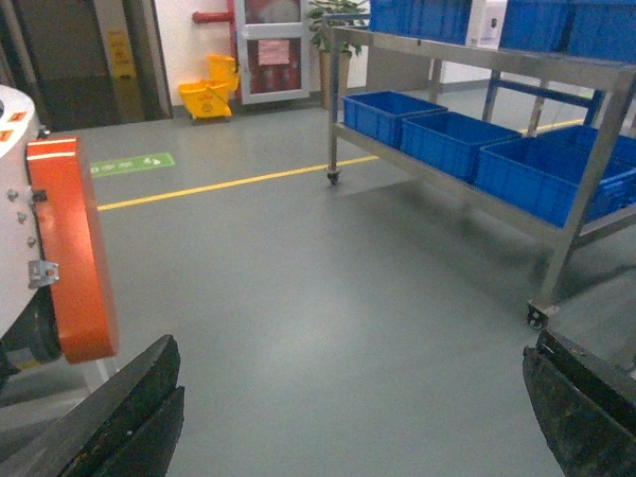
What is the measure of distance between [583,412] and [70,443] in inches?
3.63

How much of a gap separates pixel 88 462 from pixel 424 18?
2.115 meters

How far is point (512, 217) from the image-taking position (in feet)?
5.038

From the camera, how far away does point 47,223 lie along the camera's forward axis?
31.40 inches

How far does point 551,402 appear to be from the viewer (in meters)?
0.092

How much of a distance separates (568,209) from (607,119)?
319 millimetres

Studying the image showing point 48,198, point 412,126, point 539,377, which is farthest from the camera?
point 412,126

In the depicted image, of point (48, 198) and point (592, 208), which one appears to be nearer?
point (48, 198)

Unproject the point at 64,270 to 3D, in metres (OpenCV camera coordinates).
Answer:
(-0.476, 0.061, 0.804)

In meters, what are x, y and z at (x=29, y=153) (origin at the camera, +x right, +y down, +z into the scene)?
(-0.543, -0.161, 0.808)

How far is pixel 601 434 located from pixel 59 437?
9.5 cm

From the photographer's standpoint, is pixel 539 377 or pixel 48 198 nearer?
pixel 539 377

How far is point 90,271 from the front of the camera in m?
0.820

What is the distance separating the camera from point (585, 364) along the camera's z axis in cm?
8.2

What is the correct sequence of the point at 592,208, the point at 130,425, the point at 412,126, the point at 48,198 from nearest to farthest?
the point at 130,425 → the point at 48,198 → the point at 592,208 → the point at 412,126

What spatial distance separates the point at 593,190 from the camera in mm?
1272

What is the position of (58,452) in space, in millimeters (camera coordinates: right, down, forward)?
(-39, 33, 65)

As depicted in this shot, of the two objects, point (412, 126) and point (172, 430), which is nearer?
point (172, 430)

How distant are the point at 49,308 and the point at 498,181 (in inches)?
57.81

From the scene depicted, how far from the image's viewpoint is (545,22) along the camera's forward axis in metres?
1.521

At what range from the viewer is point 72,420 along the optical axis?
74mm

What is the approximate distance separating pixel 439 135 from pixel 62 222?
4.778 ft

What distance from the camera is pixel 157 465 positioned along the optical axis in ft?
0.336
